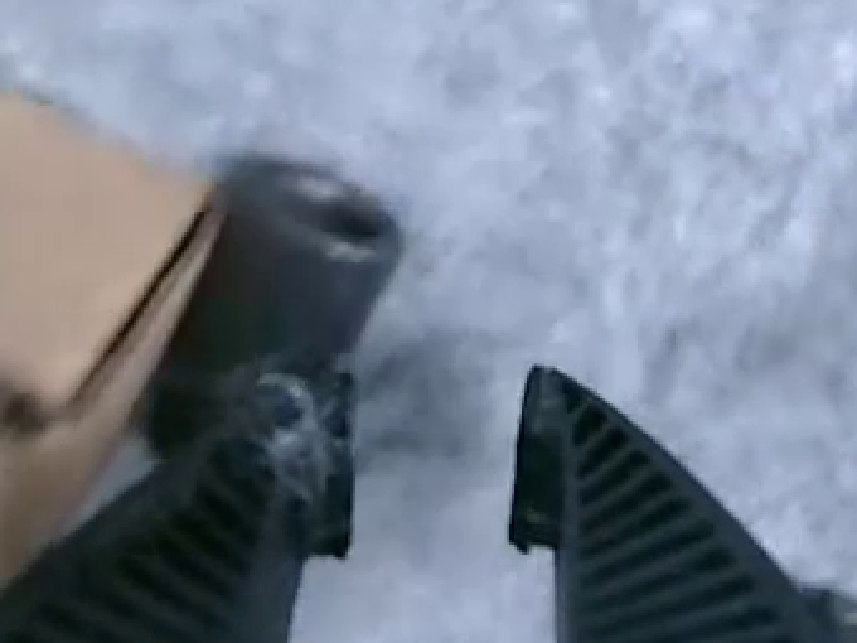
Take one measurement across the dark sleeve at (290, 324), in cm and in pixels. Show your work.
Actual size ≈ 2.0 cm
Edges: (195, 294), (356, 345)
Size in pixels = √((356 - 195)² + (345 - 294)²) = 169 px
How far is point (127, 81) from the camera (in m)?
0.125
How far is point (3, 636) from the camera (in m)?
0.084
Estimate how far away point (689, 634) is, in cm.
8.8
